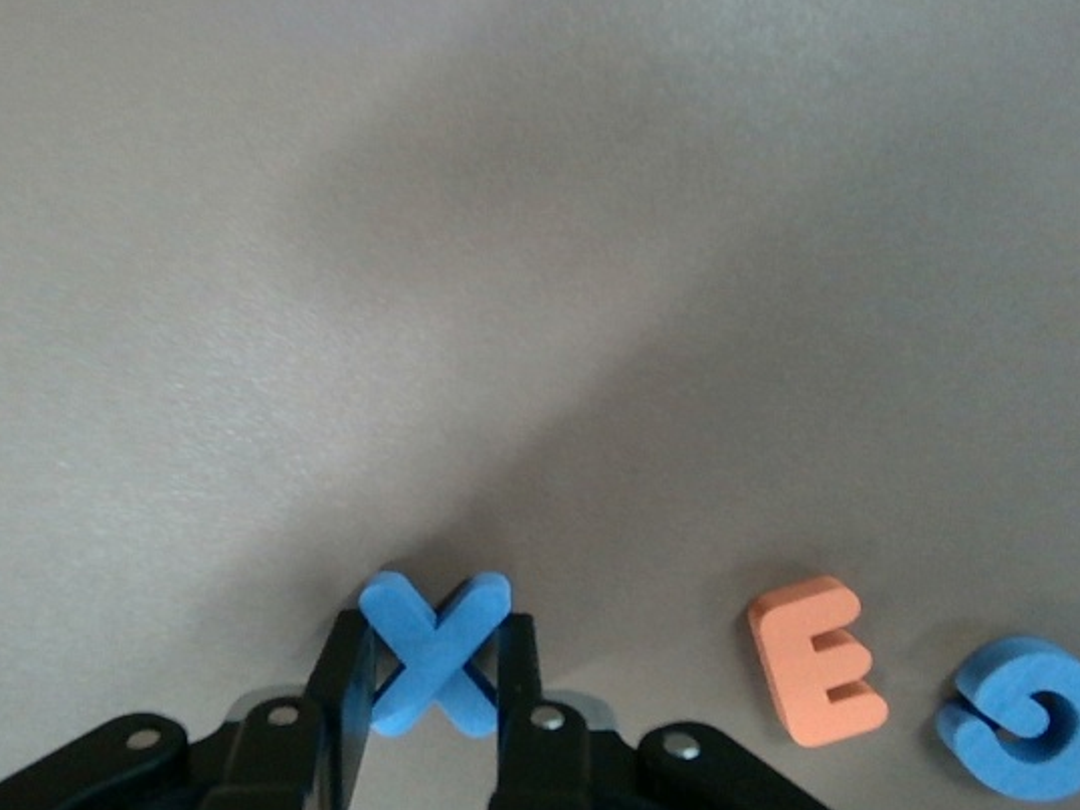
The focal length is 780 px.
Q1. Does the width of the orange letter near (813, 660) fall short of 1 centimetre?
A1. no

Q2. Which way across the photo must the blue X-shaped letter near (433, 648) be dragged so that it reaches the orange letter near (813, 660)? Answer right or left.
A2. right

